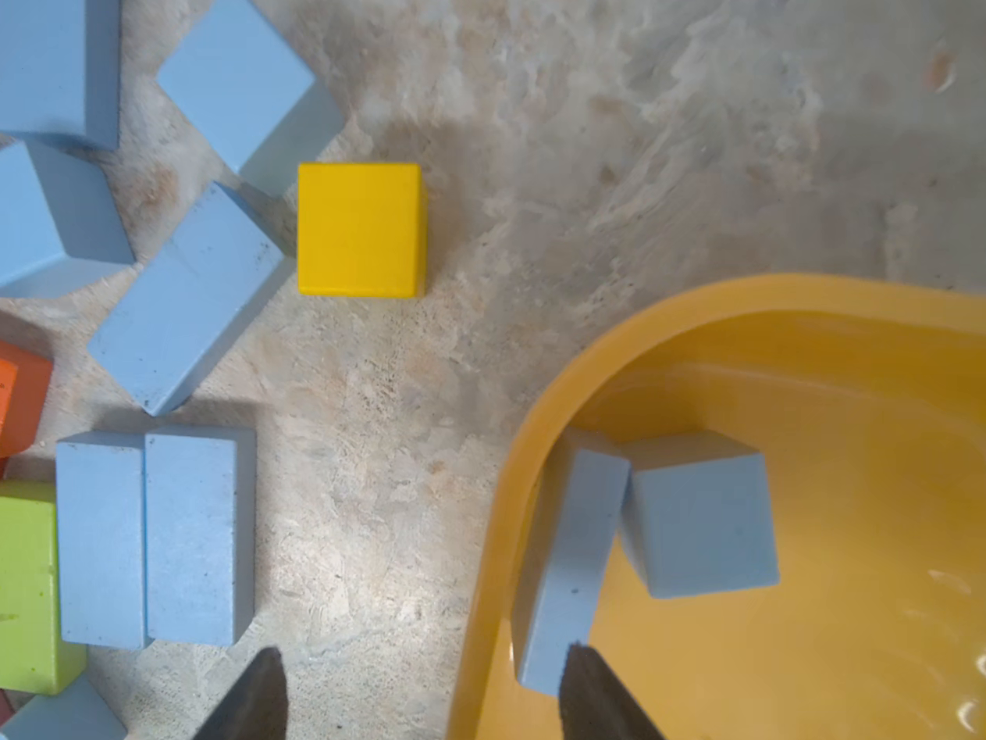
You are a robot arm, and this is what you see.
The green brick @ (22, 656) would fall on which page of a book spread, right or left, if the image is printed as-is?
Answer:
left
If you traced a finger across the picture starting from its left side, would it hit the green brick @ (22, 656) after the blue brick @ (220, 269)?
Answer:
no
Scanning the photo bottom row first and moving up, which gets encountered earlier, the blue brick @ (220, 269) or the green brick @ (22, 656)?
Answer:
the green brick
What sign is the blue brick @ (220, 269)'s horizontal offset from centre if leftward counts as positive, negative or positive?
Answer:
positive
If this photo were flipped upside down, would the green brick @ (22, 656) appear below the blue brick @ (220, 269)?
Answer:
no
